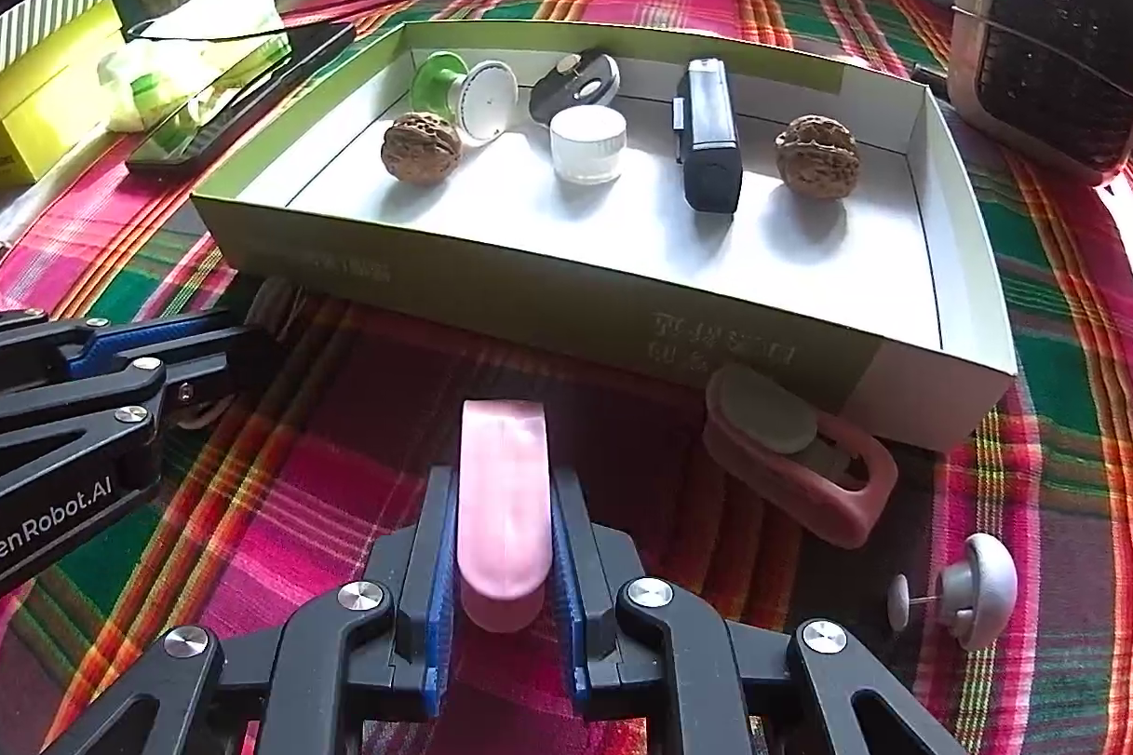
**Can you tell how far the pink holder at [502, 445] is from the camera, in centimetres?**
11 cm

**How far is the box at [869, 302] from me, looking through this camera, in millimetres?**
144 mm

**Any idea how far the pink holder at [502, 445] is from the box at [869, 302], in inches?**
5 in

